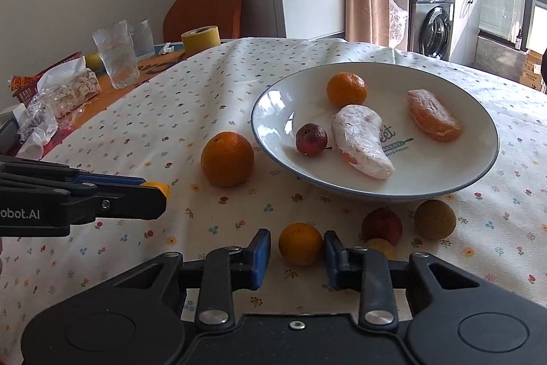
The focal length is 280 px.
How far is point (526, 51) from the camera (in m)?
1.75
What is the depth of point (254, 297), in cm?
14.9
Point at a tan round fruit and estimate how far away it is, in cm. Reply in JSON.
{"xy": [435, 219], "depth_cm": 15.8}
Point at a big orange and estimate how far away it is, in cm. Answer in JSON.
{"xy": [227, 159], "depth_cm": 20.3}
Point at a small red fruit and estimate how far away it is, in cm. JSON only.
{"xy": [312, 140], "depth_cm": 21.9}
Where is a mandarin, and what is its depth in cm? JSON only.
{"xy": [346, 90], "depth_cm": 26.6}
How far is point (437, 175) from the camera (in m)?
0.20
